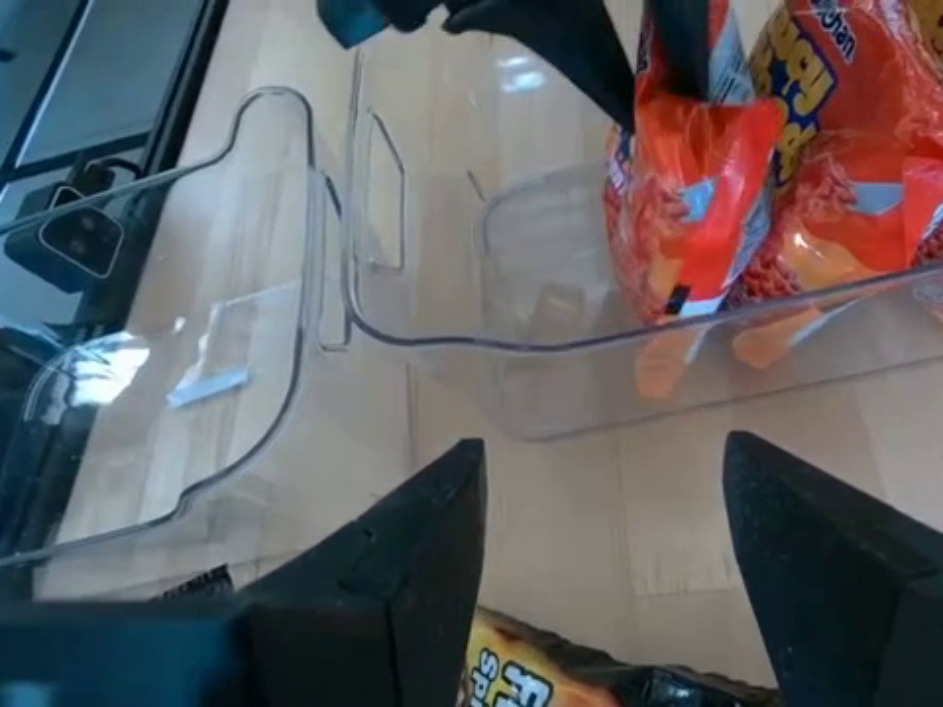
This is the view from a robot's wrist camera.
sideways move to the dark packet at pixel <541, 676> (cm; use signs: + is right): -1.0
hand-cam up/down offset from the gripper's centerline to the dark packet at pixel <541, 676> (cm; count down as positive): 9.1
TCP to the dark packet at pixel <541, 676> along tool axis (cm): 3.9
